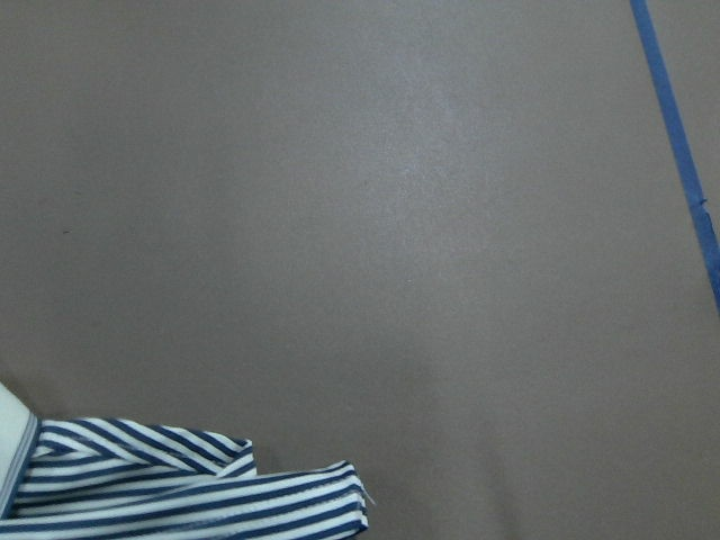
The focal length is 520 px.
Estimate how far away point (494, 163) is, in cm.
28.0
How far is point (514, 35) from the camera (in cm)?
30.4
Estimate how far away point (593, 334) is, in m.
0.255
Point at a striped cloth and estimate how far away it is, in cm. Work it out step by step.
Location: (104, 478)
Edge pixels: (23, 479), (358, 479)
Apparent span = 358 - 23 = 335 px
Real span ≈ 14.2 cm
Distance from the camera = focal length × real span / apparent span = 520 × 14.2 / 335 = 22.0 cm
